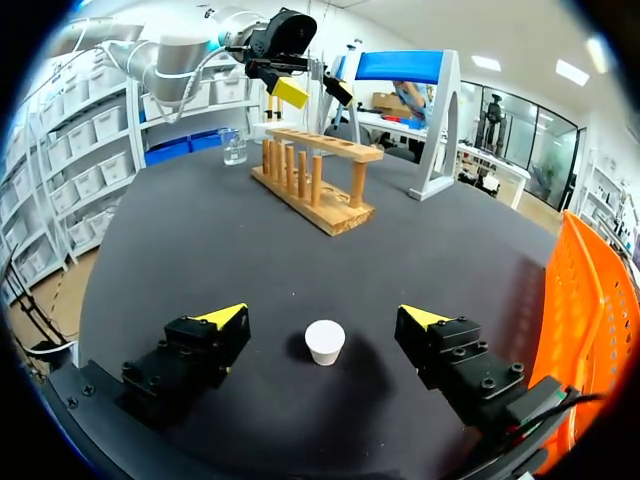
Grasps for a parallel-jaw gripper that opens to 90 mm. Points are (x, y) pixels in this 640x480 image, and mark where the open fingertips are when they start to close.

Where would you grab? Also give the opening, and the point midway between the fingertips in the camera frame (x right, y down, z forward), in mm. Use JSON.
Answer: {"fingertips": [[290, 346], [358, 352]], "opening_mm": 42, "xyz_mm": [0, 71, 114]}

